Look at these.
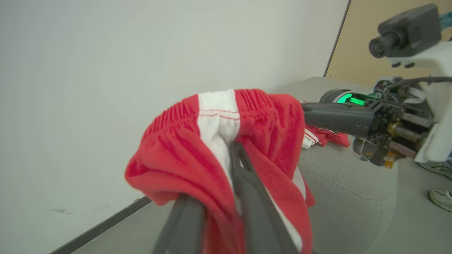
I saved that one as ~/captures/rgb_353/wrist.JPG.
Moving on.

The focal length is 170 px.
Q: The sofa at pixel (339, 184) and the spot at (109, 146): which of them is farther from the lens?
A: spot at (109, 146)
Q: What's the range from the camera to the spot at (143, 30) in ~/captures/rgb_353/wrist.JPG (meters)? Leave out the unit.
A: 0.394
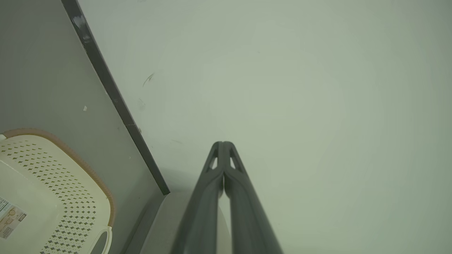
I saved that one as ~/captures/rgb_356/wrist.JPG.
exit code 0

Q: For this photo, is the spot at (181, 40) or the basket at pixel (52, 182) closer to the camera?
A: basket at pixel (52, 182)
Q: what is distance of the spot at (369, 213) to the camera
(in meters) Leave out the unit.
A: 0.735
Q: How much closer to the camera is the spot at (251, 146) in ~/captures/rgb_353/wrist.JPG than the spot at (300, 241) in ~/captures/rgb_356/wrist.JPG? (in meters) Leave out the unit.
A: 0.852
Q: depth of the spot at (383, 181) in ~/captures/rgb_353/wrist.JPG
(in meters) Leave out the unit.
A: 0.374
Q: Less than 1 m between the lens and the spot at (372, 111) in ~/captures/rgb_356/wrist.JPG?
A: yes
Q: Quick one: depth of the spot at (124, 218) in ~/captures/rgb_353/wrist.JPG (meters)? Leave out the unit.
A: 0.580
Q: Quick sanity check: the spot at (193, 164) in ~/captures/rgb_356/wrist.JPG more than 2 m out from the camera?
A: no
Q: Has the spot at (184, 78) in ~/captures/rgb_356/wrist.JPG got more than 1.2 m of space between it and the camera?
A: no
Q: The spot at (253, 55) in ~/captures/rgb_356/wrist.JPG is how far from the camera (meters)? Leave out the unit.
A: 0.470
